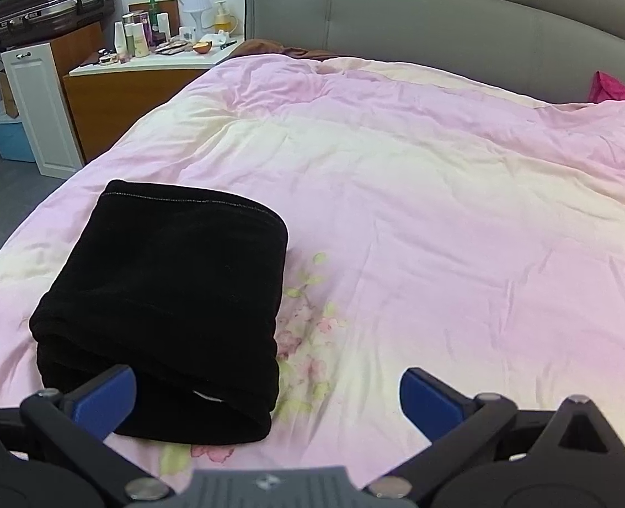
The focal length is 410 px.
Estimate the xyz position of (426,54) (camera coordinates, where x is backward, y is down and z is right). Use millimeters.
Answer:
(-1165, -646, 385)

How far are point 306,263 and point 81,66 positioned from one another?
1572 millimetres

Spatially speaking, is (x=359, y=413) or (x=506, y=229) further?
(x=506, y=229)

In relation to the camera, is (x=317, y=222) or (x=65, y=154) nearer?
(x=317, y=222)

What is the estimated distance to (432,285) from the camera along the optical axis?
512 mm

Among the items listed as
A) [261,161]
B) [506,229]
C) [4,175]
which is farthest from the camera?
[4,175]

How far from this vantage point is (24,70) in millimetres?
1455

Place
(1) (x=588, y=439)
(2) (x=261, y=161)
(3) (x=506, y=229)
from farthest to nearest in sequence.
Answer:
1. (2) (x=261, y=161)
2. (3) (x=506, y=229)
3. (1) (x=588, y=439)

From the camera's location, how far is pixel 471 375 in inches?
16.27

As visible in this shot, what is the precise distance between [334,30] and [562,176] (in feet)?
2.97

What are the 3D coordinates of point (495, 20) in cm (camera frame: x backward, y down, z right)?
(-105.3, -75.3, 61.2)

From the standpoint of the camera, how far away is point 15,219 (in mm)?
1664

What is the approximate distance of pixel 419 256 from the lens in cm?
54.6

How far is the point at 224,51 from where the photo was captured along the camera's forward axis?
136.7cm

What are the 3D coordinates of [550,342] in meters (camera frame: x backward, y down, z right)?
(-0.432, 0.106, 0.299)

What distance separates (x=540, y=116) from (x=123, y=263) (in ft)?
3.26

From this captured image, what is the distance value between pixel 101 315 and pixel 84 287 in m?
0.06

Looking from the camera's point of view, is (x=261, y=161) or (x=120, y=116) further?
(x=120, y=116)

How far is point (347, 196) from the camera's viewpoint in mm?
628

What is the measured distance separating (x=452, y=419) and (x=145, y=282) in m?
0.34

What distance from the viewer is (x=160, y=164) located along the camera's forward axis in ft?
2.22

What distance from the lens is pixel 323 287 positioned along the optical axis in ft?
1.67

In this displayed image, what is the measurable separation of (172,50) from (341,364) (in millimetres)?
1484
